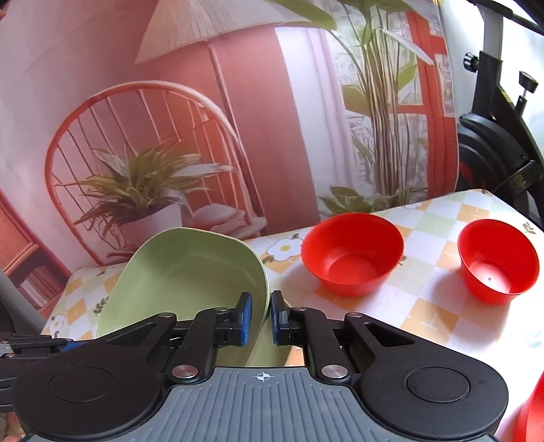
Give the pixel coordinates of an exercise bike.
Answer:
(503,136)

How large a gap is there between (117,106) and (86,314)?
0.380m

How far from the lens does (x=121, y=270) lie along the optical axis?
1.565 feet

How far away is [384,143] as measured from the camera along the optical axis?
0.464 m

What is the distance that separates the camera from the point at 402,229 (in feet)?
1.116

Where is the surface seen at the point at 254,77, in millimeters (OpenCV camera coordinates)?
(-9, -266, 362)

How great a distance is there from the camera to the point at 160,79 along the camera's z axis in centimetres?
33.1

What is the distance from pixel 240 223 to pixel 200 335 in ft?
1.506

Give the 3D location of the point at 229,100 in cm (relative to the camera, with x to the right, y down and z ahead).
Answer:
(-5.1, -22.8, 38.0)

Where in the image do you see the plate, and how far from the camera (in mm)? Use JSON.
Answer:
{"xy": [190, 272], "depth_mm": 199}

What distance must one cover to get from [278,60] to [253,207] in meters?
0.294

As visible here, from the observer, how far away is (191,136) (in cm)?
40.5

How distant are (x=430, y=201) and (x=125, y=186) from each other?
22.05 inches

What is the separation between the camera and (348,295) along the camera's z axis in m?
0.274

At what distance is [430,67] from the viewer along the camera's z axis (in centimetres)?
36.2

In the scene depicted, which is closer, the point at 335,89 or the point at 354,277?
the point at 354,277

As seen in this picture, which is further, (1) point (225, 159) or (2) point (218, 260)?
(1) point (225, 159)

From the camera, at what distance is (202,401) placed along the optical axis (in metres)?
0.047

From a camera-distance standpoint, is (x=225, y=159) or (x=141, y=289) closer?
(x=141, y=289)
